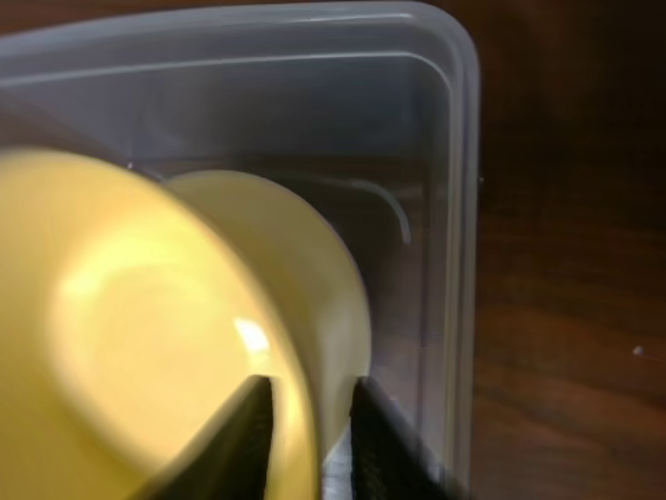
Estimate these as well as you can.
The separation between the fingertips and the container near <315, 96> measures 15.5cm.
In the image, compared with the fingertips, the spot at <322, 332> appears higher.
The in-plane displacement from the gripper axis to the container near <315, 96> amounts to 0.3cm right and 4.8cm up.
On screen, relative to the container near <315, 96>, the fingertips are lower.
